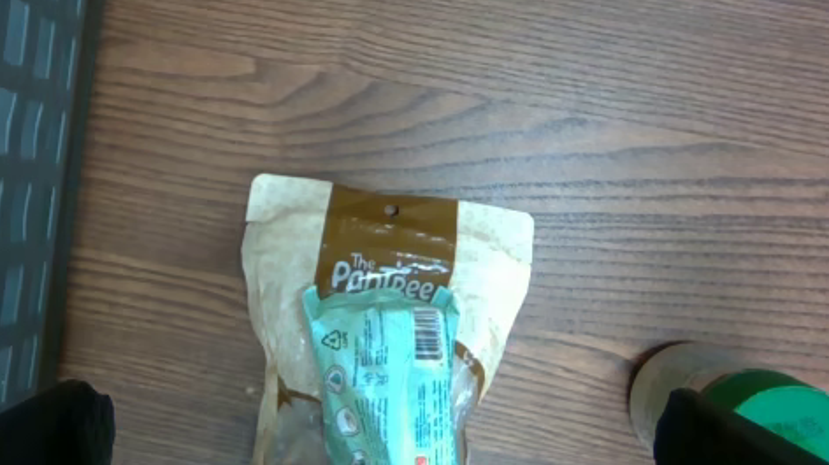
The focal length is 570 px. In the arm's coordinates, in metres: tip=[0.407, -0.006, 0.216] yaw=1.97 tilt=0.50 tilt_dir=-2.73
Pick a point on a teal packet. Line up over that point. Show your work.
Teal packet: pixel (382, 332)
Where the gripper would land: (378, 298)
Error right in the image ~ 0.002 m
Error up in the image ~ -0.015 m
Image right, in the arm's axes = (cos(yaw), sin(yaw)) = (cos(1.97), sin(1.97)) = (-0.389, 0.921)
Image up, in the arm's axes = (-sin(yaw), cos(yaw)) = (-0.921, -0.389)
Move = error right * image right + error up * image up = 0.002 * (-0.389, 0.921) + (-0.015) * (-0.921, -0.389) = (0.013, 0.008) m
Goal = tip + move = (0.407, -0.006) + (0.013, 0.008) = (0.420, 0.002) m
Length of the move = sqrt(0.013**2 + 0.008**2) = 0.015 m
Lined up to begin with (within 0.02 m)? 0.015 < 0.02, so yes
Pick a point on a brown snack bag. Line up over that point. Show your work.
Brown snack bag: pixel (343, 239)
Where the gripper would land: (378, 298)
Error right in the image ~ -0.017 m
Error up in the image ~ 0.028 m
Image right, in the arm's axes = (cos(yaw), sin(yaw)) = (cos(1.97), sin(1.97)) = (-0.389, 0.921)
Image up, in the arm's axes = (-sin(yaw), cos(yaw)) = (-0.921, -0.389)
Move = error right * image right + error up * image up = -0.017 * (-0.389, 0.921) + 0.028 * (-0.921, -0.389) = (-0.019, -0.027) m
Goal = tip + move = (0.407, -0.006) + (-0.019, -0.027) = (0.388, -0.033) m
Length of the move = sqrt((-0.019)**2 + (-0.027)**2) = 0.033 m
Lined up to begin with (within 0.02 m)? 0.033 >= 0.02, so no
